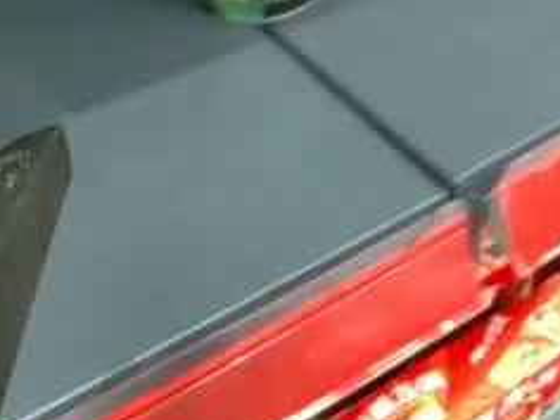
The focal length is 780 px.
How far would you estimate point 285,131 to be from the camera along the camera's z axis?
1.078 ft

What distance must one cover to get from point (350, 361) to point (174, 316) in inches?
2.64

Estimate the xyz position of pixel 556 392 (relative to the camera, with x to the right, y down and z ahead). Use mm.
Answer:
(231, 154, 666)

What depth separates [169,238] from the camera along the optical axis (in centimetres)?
29.0

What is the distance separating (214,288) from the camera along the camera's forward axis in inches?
10.79

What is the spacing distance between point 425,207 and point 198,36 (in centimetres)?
14.5

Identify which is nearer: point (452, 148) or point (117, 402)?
point (117, 402)

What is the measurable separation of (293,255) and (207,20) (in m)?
0.152

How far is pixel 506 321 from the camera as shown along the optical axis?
62.9 centimetres

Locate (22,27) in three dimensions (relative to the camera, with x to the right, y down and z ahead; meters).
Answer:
(-0.124, -0.088, 0.384)

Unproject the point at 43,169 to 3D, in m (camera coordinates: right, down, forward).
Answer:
(-0.035, -0.006, 0.118)

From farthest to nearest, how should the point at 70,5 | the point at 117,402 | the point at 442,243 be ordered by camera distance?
the point at 70,5
the point at 442,243
the point at 117,402

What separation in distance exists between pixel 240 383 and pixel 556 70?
0.654ft

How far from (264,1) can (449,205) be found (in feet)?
0.457

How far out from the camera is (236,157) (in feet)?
1.043

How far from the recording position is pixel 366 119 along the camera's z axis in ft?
1.092

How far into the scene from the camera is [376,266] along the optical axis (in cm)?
28.6

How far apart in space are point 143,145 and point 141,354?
0.100 meters

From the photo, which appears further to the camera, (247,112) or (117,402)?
(247,112)

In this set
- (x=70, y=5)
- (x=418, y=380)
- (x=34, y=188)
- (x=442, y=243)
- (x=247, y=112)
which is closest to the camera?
(x=34, y=188)

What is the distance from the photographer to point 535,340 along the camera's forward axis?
0.619 metres

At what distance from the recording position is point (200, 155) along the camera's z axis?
0.320 metres

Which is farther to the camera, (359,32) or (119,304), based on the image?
(359,32)
